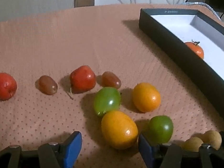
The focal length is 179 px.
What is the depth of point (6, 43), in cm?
28.7
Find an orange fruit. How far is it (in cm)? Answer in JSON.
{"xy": [119, 130], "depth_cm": 15.3}
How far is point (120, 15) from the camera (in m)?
0.387
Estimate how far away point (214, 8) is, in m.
0.591
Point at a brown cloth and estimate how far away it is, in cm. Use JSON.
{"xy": [39, 44], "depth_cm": 28.3}
